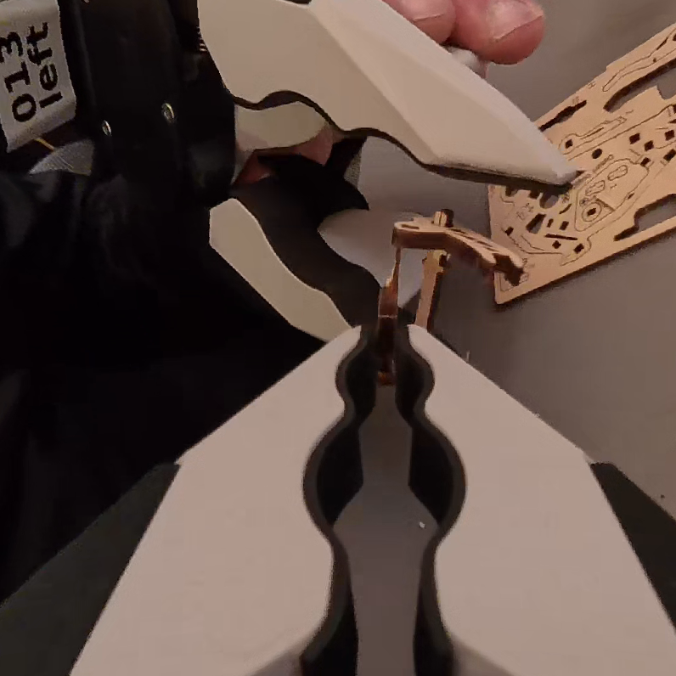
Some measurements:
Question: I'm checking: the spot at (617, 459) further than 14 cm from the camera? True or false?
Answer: True

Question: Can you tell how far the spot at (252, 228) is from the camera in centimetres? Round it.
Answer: 20

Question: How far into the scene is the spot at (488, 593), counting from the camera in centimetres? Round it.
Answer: 7

